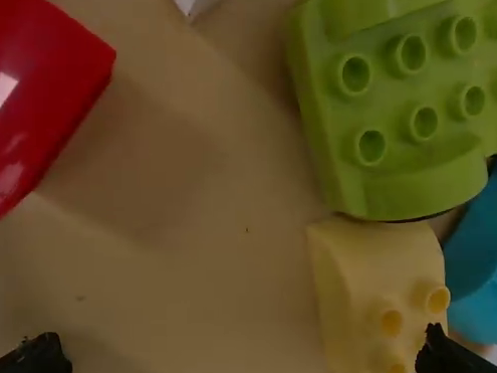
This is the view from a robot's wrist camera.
**Question:** Does the pale-yellow plastic block located at (348, 287) fall inside the left half of the frame?
**Answer:** no

**Question:** Counting pixel columns from the left edge, does the pale-yellow plastic block located at (348, 287) come after the middle column?
**Answer:** yes

